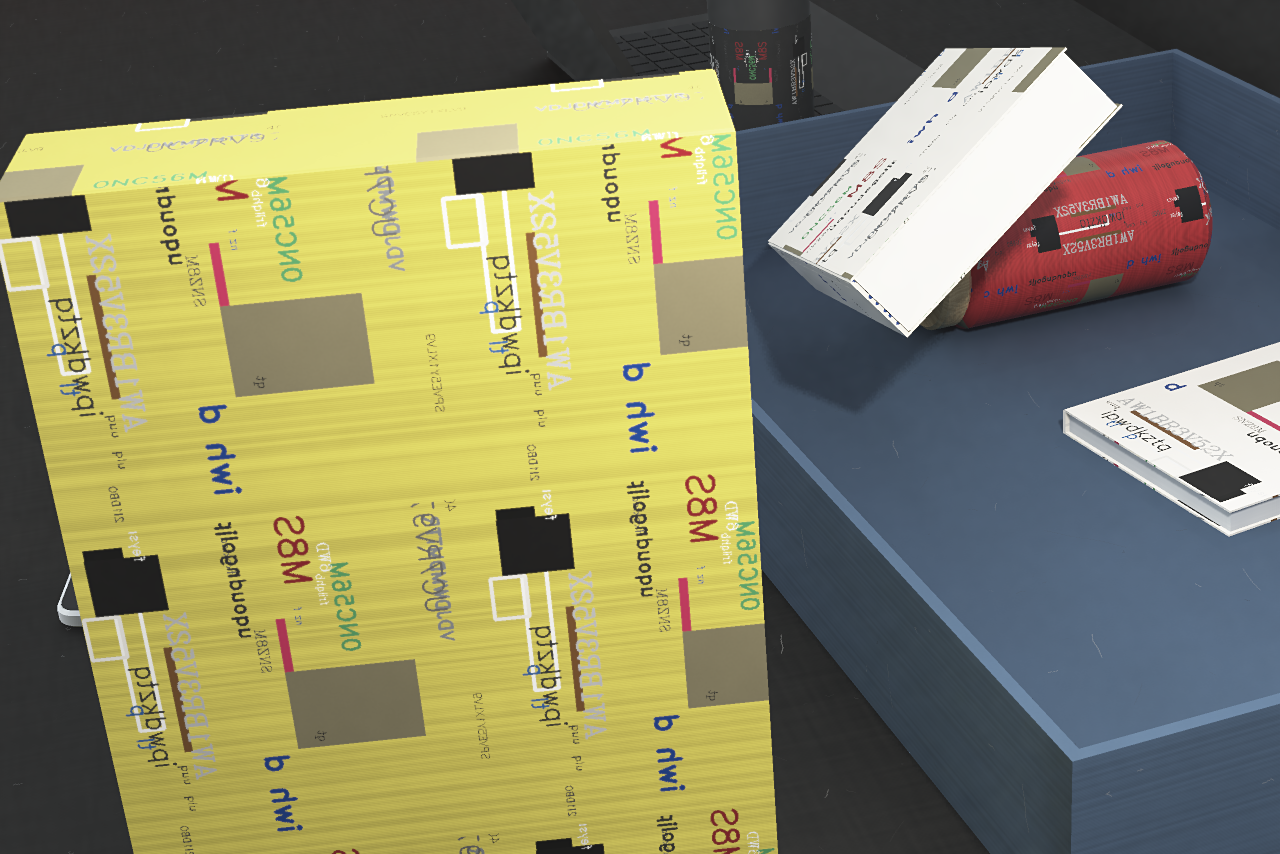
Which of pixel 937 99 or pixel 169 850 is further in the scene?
pixel 937 99

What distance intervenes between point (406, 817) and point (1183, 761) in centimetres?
24.5

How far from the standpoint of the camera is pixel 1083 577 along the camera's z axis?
903 mm

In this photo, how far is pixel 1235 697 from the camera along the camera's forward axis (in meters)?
0.818

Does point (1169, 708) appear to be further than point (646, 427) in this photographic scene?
Yes

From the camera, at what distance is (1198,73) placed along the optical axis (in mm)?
1260

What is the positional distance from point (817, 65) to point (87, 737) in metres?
0.829

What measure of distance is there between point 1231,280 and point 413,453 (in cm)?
69.4

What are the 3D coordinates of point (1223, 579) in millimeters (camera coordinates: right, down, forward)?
(240, 63, 893)

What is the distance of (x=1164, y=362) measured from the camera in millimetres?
1077

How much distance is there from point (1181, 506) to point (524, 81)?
29.79 inches

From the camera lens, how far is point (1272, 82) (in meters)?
1.717

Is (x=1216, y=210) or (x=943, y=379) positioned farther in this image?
(x=1216, y=210)

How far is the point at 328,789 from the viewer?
62.7cm

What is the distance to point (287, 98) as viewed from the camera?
1.579m

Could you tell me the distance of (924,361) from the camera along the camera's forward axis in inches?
43.26

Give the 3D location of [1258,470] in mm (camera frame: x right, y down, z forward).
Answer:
(269, 19, 947)

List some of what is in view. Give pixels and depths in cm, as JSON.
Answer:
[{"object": "book", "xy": [942, 179], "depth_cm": 92.4}]
